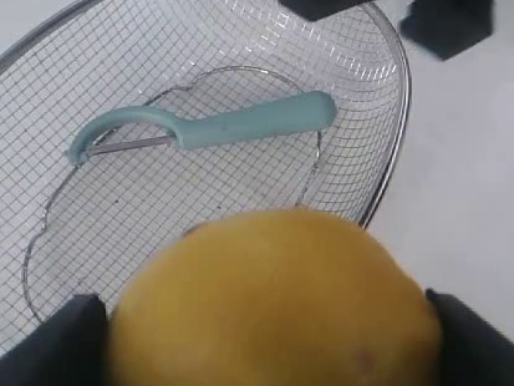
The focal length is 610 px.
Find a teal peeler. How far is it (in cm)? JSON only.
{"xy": [214, 128], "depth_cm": 37.2}
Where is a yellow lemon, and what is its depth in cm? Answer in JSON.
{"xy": [273, 359], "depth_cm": 9.3}
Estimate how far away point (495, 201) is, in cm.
36.4
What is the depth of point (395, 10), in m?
0.424
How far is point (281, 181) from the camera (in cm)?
36.1
